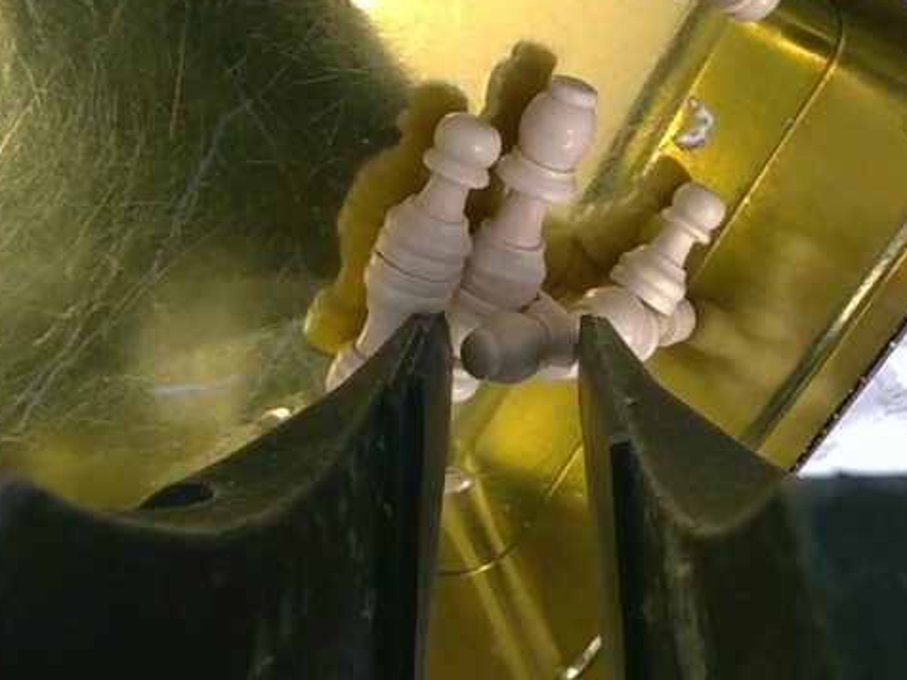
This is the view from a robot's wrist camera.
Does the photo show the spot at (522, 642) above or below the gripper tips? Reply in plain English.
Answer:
In the photo, the spot at (522, 642) is below the gripper tips.
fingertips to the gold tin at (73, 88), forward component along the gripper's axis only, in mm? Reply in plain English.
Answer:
The along-axis distance from the fingertips to the gold tin at (73, 88) works out to 9 mm.
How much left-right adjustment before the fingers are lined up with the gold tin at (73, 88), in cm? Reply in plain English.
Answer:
Measured sideways from the fingers, the position of the gold tin at (73, 88) is 6.2 cm to the left.
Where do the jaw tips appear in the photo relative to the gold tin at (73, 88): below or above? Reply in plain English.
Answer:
The jaw tips appear below the gold tin at (73, 88) in the photo.
